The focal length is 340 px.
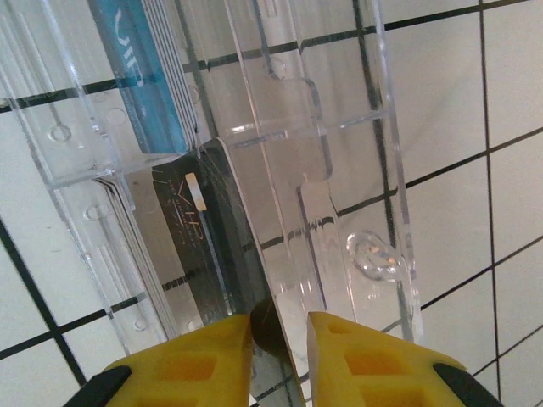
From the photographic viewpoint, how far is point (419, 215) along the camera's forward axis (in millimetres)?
235

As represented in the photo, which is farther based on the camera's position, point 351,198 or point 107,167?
point 351,198

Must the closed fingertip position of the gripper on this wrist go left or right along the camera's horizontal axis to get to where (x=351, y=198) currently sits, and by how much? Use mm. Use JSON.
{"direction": "right", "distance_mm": 48}

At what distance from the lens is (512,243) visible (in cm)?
28.6

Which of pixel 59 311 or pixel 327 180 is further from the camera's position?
pixel 327 180

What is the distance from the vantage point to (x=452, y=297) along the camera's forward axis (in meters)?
0.267

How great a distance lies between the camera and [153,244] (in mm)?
166

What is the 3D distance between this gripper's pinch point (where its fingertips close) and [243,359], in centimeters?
2.2

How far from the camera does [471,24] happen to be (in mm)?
221

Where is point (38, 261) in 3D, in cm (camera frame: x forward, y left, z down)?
(14.8, 10.4, 2.4)

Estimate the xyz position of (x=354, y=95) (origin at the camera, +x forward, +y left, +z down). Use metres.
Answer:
(0.196, -0.049, -0.065)

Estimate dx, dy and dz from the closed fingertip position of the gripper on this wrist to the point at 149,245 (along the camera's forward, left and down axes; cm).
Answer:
(7.2, 6.2, -1.5)

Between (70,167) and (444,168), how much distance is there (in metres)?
0.229

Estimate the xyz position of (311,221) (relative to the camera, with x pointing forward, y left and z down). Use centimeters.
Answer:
(20.1, -2.4, 0.9)

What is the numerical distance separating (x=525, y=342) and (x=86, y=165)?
1.334ft

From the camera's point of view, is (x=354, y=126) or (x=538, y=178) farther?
(x=538, y=178)

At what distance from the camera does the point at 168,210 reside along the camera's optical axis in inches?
6.49

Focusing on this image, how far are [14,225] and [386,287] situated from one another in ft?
0.715

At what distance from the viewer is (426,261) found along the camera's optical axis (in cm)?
24.7

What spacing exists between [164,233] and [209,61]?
87mm

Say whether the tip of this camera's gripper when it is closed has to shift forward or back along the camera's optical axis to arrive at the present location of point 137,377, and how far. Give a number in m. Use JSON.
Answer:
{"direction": "back", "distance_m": 0.032}

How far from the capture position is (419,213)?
0.771ft

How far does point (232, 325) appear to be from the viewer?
8.2cm

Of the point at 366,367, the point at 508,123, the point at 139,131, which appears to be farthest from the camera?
the point at 508,123

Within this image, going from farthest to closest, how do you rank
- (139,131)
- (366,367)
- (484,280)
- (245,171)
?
1. (484,280)
2. (245,171)
3. (139,131)
4. (366,367)

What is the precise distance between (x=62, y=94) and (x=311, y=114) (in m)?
0.120

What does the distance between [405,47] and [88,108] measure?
0.594ft
